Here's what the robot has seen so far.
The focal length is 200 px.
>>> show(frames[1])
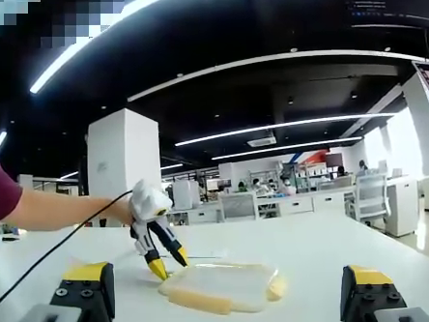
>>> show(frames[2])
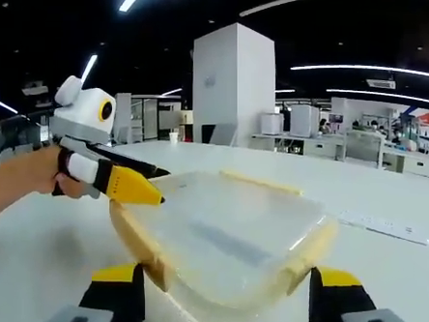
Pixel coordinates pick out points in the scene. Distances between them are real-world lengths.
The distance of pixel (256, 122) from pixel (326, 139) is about 1.3 m.
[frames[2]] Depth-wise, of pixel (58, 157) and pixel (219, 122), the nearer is pixel (58, 157).
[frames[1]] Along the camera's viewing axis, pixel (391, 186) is 1.9 m out.
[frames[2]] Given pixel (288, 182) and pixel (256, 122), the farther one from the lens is pixel (256, 122).
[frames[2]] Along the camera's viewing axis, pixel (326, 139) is 2.1 m out.
